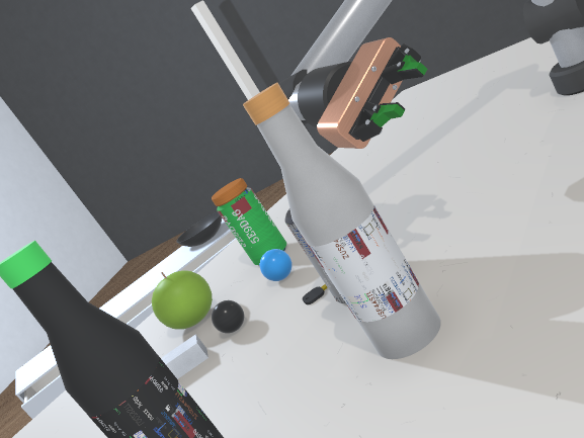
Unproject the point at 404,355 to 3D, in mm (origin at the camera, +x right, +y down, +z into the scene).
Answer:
(89, 109, 429)

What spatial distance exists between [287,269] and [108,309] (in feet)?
4.58

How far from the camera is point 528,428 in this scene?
0.31 metres

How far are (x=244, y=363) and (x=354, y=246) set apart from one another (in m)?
0.24

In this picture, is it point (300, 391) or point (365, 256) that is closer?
point (365, 256)

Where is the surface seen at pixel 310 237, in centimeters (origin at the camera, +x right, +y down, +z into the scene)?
(1.4, 1.4, 40.8)

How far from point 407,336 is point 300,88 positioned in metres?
0.30

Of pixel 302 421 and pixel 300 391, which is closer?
pixel 302 421

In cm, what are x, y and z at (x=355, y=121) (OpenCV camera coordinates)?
(6.0, -9.2, 51.4)

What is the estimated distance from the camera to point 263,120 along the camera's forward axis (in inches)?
15.27

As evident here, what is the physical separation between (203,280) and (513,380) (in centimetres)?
49.0

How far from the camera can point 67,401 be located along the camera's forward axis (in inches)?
30.87

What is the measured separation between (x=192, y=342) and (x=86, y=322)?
294 millimetres

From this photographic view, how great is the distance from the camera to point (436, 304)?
469 millimetres

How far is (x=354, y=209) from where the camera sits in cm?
39.6

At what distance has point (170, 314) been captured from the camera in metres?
0.72

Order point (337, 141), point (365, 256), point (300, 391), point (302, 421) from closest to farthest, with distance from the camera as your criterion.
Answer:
point (365, 256)
point (302, 421)
point (300, 391)
point (337, 141)

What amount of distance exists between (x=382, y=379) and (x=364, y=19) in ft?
1.40

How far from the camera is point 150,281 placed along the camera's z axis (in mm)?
1932

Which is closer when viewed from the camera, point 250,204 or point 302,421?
point 302,421

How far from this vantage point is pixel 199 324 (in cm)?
75.4

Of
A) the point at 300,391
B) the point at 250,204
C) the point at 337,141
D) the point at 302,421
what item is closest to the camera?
the point at 302,421

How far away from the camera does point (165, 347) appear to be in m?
0.75
